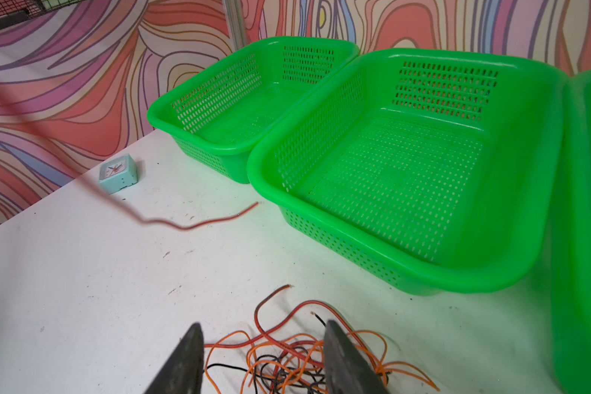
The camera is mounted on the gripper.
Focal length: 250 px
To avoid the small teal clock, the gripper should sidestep right.
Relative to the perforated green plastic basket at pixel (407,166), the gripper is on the left.
